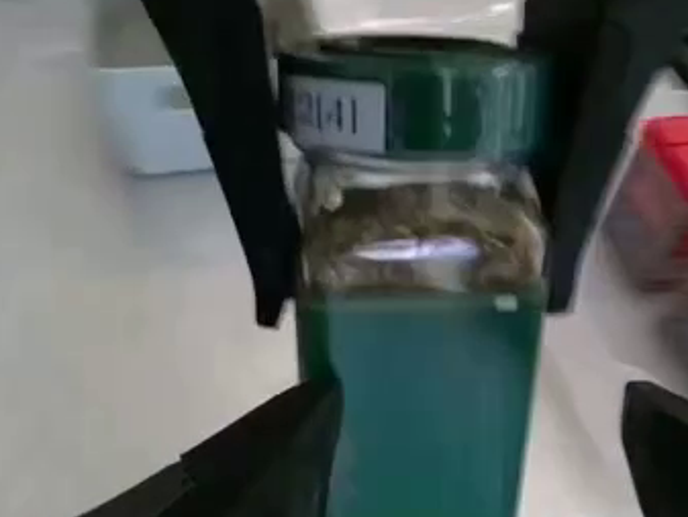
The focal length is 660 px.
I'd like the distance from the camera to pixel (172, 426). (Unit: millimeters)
328 mm from the camera.
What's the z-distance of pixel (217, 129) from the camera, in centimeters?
10.3 cm, roughly.
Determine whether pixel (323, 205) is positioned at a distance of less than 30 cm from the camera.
yes
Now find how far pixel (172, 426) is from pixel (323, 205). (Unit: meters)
approx 0.251 m
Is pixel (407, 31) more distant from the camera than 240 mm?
yes
